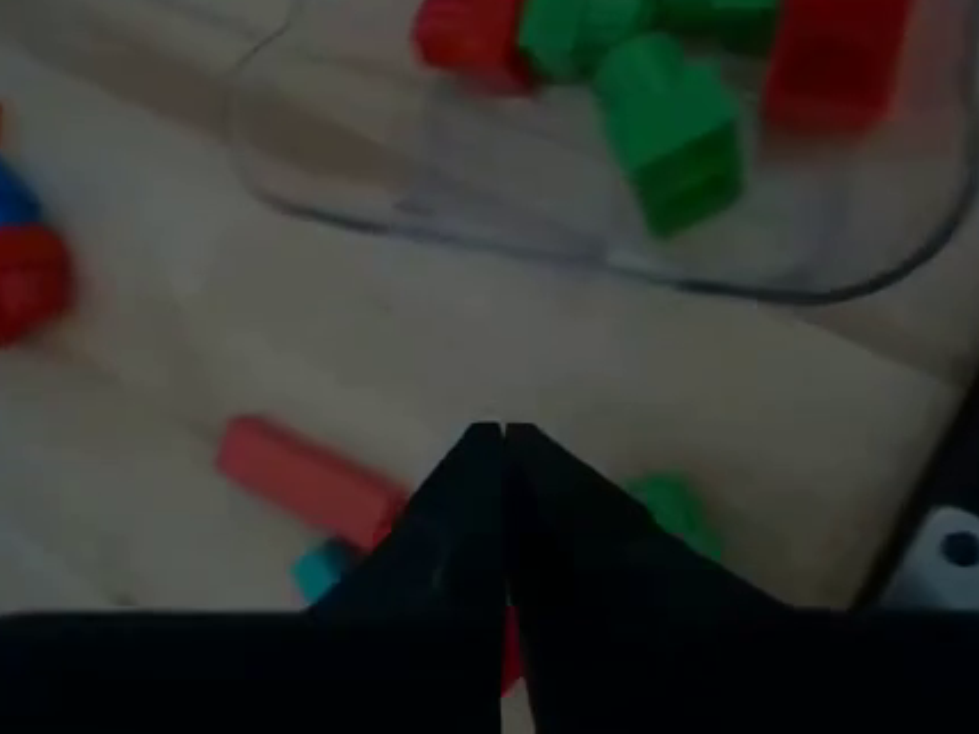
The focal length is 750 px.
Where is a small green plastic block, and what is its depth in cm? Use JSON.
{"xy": [669, 108], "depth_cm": 19.1}
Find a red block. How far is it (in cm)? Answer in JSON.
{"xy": [339, 495], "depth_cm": 27.8}
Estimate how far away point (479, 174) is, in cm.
28.0
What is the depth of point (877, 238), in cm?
23.4
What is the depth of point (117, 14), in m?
0.342
